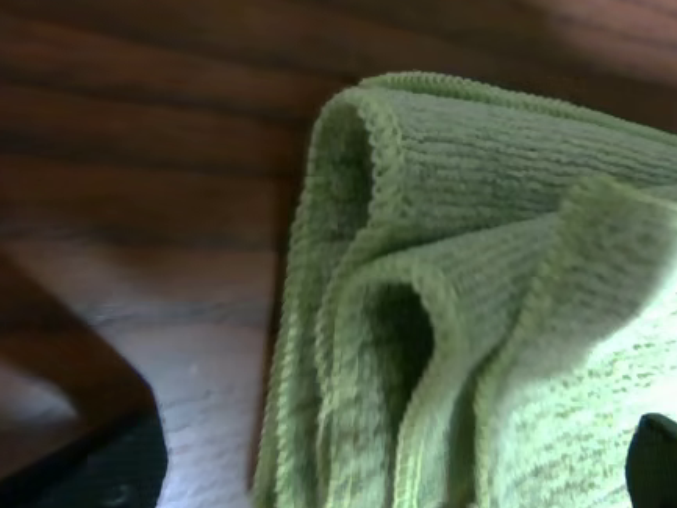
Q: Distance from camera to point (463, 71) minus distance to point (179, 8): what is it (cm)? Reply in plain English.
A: 2.7 cm.
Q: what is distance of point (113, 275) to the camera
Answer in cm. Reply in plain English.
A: Estimated at 9.2 cm.
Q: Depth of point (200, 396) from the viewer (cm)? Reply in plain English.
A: Its depth is about 10.5 cm.
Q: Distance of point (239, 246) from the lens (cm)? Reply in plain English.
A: Roughly 10.1 cm.
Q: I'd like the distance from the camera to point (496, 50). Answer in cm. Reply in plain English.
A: That's 11.5 cm.
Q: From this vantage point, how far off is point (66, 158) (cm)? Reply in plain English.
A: About 8.5 cm from the camera.
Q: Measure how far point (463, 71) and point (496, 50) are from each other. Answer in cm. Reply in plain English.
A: That's roughly 1.1 cm.
